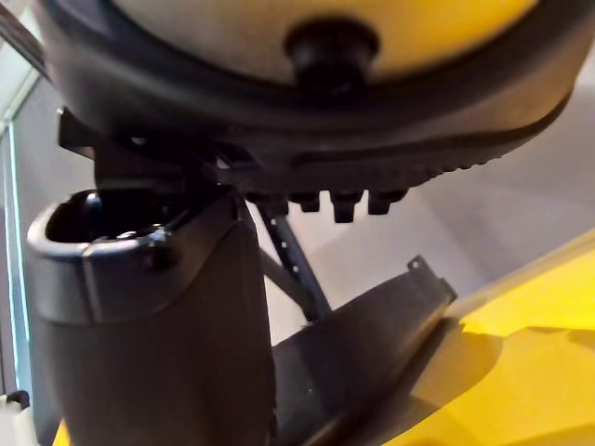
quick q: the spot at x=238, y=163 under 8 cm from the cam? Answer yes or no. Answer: Yes
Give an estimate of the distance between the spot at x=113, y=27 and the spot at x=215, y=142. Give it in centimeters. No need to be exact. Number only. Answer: 2
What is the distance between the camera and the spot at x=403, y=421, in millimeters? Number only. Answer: 85
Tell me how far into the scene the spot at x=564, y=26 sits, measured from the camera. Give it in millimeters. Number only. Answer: 39
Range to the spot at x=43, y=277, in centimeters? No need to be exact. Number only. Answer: 5
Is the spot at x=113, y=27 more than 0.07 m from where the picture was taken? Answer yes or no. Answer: No
